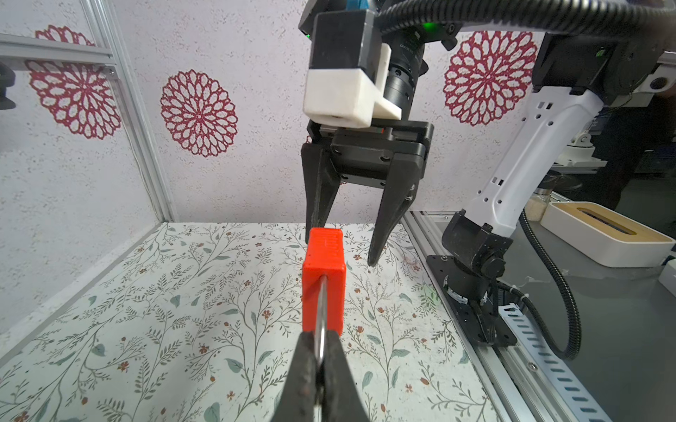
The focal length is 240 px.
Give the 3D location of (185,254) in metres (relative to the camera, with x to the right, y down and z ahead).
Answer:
(-0.320, 0.104, 0.578)

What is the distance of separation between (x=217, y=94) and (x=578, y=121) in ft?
2.26

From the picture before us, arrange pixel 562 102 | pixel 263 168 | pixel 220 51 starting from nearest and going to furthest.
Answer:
pixel 562 102, pixel 220 51, pixel 263 168

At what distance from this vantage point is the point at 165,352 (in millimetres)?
369

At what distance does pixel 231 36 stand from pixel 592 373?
866 millimetres

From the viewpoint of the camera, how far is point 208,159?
0.69 m

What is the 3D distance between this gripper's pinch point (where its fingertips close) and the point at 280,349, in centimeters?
32.3

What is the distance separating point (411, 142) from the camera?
0.18m

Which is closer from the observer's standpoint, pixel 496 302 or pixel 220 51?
pixel 496 302

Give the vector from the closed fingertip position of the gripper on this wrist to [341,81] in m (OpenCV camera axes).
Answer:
(0.012, -0.109, 0.020)

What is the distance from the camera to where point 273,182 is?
70.8cm

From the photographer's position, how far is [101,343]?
384 millimetres

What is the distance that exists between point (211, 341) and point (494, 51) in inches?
32.21

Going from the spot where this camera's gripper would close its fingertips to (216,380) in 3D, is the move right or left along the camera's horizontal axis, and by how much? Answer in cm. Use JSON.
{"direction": "left", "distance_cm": 14.1}

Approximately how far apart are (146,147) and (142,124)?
0.06 meters

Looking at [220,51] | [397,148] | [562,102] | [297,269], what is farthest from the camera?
[220,51]

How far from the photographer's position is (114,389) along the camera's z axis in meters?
0.33

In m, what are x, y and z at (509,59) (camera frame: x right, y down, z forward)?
(0.456, -0.330, 0.559)

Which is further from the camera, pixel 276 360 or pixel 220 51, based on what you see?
pixel 220 51

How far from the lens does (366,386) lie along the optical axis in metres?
0.32

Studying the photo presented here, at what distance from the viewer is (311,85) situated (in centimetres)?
12.2

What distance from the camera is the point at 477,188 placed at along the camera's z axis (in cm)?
69.9

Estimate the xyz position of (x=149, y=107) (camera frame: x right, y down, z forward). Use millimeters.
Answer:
(-448, -254, 636)

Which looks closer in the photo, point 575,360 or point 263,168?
point 575,360

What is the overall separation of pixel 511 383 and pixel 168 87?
2.883 ft

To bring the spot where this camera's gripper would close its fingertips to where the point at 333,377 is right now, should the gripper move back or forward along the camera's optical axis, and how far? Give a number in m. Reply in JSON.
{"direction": "back", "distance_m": 0.026}

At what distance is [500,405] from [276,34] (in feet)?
2.43
